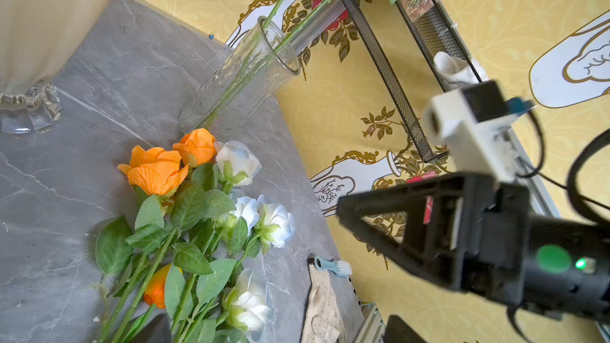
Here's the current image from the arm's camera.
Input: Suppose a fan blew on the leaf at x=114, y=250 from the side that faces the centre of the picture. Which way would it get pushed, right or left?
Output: Left
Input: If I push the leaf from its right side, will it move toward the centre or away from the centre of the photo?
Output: Away from the centre
